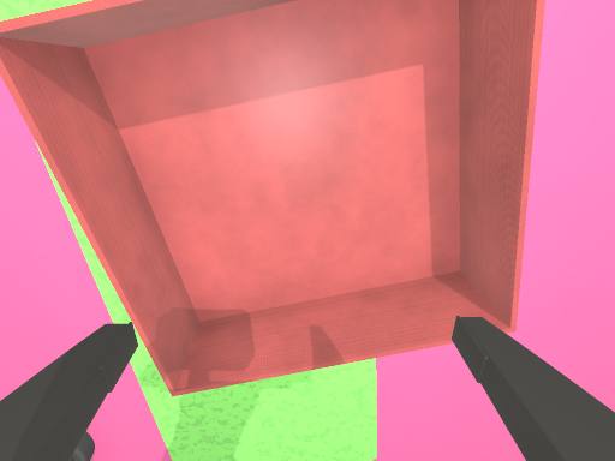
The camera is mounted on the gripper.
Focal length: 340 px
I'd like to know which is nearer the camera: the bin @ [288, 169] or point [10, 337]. the bin @ [288, 169]
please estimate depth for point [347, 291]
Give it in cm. Looks like 32.5 centimetres.
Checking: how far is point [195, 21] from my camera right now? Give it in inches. That's 8.7 inches.
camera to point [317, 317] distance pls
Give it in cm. Approximately 30.2 centimetres.
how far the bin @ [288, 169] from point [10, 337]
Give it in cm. Estimated: 32.4 centimetres.
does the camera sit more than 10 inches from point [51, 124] no
